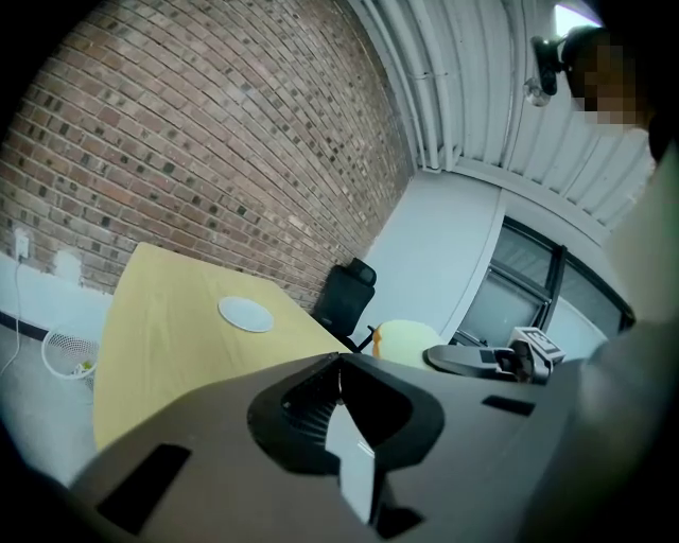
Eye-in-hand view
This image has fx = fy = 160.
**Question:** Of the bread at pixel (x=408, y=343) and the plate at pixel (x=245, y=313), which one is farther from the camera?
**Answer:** plate

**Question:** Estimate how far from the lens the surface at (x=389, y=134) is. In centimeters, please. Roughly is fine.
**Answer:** 118

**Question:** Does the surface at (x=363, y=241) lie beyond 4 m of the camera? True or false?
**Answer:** False

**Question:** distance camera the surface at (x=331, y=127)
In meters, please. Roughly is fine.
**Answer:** 0.81

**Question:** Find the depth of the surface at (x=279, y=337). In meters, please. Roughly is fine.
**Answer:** 0.40

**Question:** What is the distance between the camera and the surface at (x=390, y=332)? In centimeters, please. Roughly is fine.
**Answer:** 20

